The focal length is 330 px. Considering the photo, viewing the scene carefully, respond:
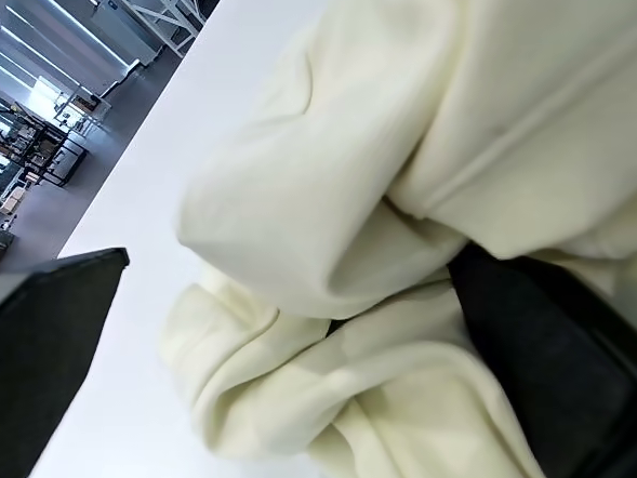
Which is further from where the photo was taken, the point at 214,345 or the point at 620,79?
the point at 214,345

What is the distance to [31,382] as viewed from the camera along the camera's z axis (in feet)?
0.190

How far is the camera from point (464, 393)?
66mm

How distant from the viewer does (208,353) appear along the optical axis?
0.305 feet

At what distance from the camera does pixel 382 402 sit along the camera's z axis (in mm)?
73

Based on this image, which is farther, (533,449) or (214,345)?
(214,345)

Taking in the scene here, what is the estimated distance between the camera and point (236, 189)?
0.067m

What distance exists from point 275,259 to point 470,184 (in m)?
0.039

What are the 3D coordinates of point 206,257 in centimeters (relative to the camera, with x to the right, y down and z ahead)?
(-2.8, 0.5, 8.0)

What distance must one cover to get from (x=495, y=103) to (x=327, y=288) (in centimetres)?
4.2

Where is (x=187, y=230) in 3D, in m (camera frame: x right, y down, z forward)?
(-0.032, -0.002, 0.078)

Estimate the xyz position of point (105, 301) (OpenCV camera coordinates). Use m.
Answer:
(-0.054, 0.016, 0.081)

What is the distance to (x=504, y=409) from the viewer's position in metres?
0.062

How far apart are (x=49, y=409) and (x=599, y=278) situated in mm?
111

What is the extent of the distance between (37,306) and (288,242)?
0.049 metres

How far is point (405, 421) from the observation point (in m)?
0.081

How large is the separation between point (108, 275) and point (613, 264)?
11.3 cm

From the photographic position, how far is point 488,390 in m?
0.064

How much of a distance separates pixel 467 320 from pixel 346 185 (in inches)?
1.79

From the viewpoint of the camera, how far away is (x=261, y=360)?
0.272ft
